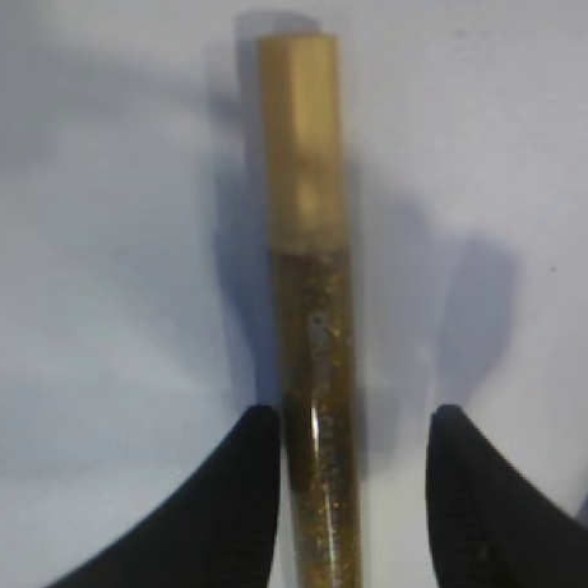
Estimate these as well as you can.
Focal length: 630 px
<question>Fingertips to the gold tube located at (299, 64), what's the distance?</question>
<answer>Around 0.071m.</answer>
